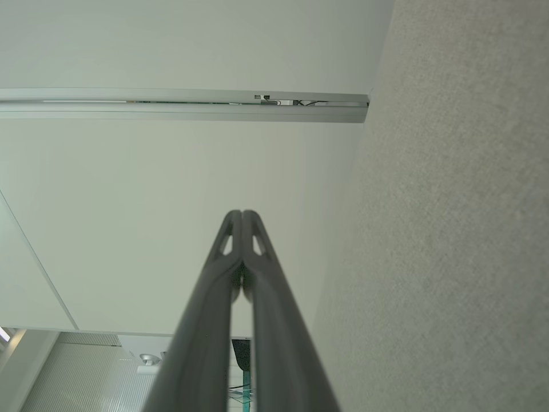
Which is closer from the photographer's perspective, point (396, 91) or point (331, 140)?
point (396, 91)

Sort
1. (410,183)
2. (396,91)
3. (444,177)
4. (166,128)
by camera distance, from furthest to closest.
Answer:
1. (166,128)
2. (396,91)
3. (410,183)
4. (444,177)

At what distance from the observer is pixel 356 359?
0.37 meters

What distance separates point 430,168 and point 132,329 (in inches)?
51.65

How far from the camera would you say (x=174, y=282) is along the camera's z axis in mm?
1008

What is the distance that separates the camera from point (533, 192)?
0.488ft

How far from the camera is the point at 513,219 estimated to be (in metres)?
0.16

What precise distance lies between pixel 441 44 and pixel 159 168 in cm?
67.9

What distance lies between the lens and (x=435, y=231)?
222 mm

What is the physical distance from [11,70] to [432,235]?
0.89m

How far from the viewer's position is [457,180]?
201 millimetres

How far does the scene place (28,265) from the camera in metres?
0.95

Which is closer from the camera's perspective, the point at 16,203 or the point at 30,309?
the point at 16,203

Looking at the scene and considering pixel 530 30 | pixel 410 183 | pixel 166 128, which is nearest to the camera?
pixel 530 30

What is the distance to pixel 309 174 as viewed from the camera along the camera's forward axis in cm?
76.2

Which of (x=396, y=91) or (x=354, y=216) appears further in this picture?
(x=354, y=216)

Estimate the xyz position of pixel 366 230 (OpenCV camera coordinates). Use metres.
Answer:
(0.109, 0.029, 0.350)

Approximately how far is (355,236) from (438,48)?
22.9cm

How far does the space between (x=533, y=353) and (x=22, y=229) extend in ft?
3.97

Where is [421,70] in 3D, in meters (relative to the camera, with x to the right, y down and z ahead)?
(0.124, -0.116, 0.247)

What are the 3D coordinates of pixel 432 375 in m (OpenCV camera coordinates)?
(0.118, 0.128, 0.220)

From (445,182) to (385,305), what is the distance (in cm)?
14.3

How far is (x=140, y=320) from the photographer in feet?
3.75
